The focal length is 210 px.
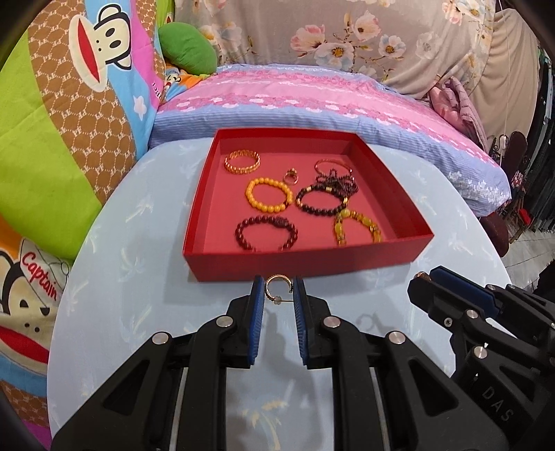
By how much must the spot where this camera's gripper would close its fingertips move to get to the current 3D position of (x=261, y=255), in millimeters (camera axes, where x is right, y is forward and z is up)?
(-12, 31, 12)

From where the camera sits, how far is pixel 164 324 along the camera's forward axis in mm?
159

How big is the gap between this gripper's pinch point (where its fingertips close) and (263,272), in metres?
0.055

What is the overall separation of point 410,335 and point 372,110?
0.605 metres

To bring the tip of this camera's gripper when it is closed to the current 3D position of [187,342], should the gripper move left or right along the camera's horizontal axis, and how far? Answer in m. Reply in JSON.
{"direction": "left", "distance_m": 0.037}

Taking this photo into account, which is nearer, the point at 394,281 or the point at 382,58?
the point at 394,281

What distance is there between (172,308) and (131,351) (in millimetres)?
62

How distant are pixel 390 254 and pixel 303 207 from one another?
0.387ft

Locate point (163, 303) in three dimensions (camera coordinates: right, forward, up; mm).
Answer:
(-108, 172, -74)

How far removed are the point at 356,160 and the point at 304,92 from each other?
1.256 feet

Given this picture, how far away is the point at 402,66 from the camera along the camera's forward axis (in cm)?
81.0

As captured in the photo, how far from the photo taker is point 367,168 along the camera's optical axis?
30.7 cm

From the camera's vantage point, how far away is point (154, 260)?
0.663 feet

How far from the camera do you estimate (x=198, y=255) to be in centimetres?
15.5

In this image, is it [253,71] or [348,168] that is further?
[253,71]

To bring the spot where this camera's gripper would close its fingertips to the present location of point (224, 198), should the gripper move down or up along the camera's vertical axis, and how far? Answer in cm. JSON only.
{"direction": "up", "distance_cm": 6.9}

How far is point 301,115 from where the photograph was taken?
42.1 centimetres

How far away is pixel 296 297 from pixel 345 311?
106 mm

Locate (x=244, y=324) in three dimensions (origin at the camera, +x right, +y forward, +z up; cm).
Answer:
(-1.3, 7.9, -4.0)

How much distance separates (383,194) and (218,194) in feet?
0.744

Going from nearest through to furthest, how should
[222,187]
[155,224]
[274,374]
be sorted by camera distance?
[274,374]
[155,224]
[222,187]

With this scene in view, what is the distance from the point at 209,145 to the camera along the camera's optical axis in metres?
0.371

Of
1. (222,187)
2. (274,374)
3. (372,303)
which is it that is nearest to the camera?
(274,374)

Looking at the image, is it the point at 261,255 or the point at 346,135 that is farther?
the point at 346,135

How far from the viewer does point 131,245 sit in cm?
21.1

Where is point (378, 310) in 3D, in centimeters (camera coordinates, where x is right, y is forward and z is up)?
(9.8, 17.9, -8.2)

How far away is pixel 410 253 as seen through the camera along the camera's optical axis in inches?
7.65
